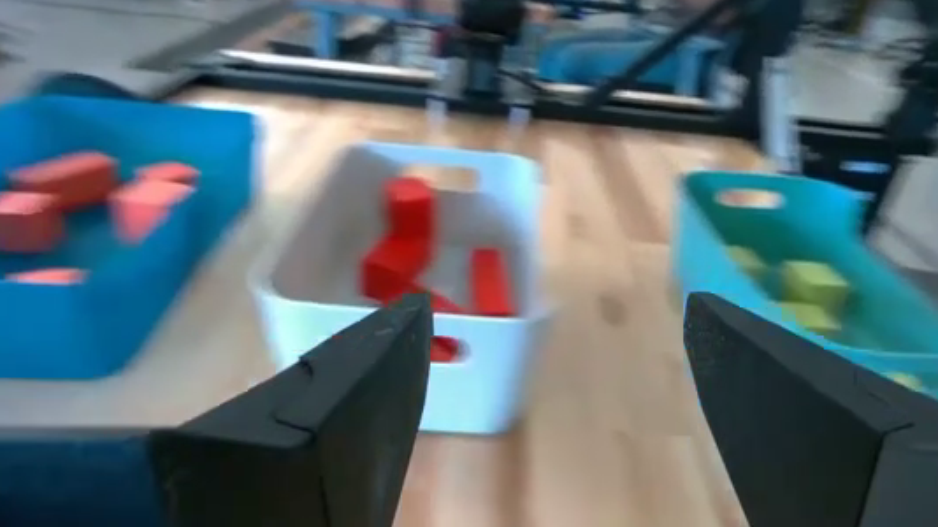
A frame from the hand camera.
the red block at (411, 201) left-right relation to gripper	left
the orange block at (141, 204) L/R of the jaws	left
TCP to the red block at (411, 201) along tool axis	26.2 cm
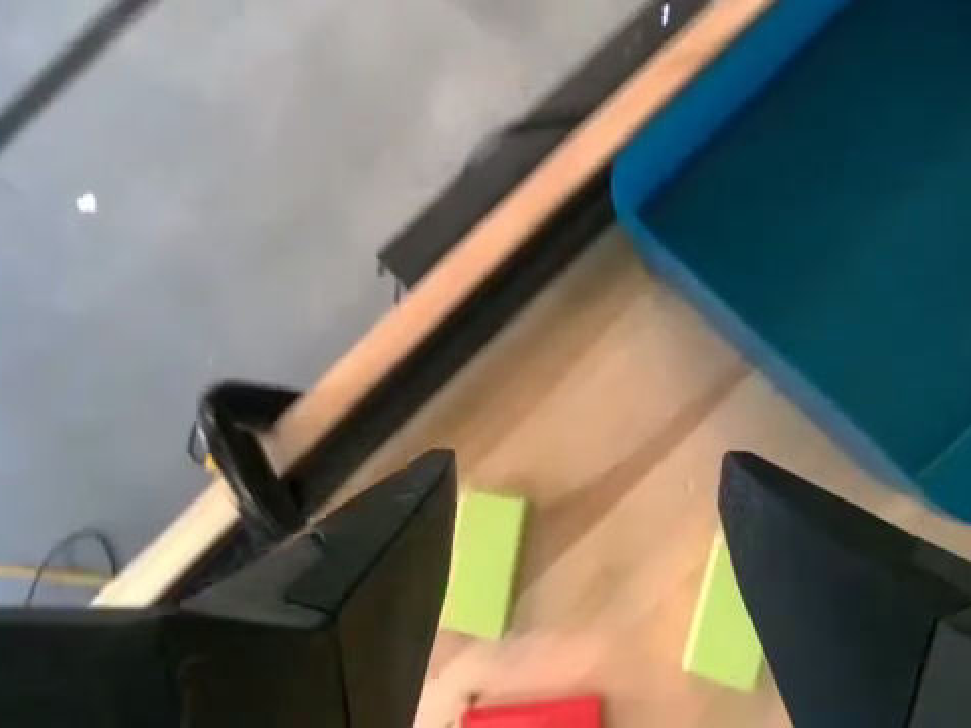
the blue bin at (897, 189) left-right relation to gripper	right
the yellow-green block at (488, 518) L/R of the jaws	left
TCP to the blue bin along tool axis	21.0 cm
